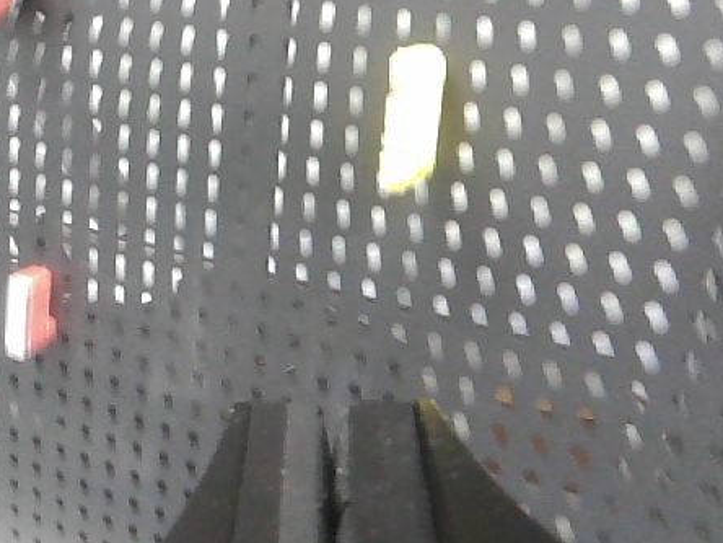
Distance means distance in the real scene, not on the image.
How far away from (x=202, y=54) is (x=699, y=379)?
0.236 meters

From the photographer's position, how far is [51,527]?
444 mm

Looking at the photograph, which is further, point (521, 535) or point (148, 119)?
point (148, 119)

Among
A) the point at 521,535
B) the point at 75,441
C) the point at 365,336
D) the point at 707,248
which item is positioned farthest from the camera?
the point at 75,441

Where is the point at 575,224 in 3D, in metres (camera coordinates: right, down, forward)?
(0.080, -0.018, 0.304)

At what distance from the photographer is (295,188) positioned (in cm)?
34.2

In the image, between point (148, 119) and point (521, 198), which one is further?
point (148, 119)

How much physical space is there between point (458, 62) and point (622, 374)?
0.437ft

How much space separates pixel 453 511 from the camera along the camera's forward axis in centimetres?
8.7

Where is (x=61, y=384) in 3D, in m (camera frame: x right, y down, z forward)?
(-0.156, 0.059, 0.418)

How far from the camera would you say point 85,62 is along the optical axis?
36.6 centimetres

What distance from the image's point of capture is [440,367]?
0.338 metres

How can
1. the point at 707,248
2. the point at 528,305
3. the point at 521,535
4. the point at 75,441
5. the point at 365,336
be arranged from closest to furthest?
the point at 521,535 < the point at 707,248 < the point at 528,305 < the point at 365,336 < the point at 75,441

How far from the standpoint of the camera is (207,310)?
0.374m

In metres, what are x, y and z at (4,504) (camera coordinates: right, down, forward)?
(-0.201, 0.131, 0.455)

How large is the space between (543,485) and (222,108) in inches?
8.13

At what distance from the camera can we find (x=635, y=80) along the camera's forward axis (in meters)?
0.285

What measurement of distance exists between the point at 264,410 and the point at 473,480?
0.098ft

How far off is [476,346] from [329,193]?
0.087 metres

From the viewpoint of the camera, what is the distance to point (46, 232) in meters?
0.398

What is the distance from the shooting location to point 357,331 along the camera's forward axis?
34.8 cm

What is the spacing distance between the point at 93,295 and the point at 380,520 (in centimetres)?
33.4

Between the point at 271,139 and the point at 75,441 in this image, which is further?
the point at 75,441
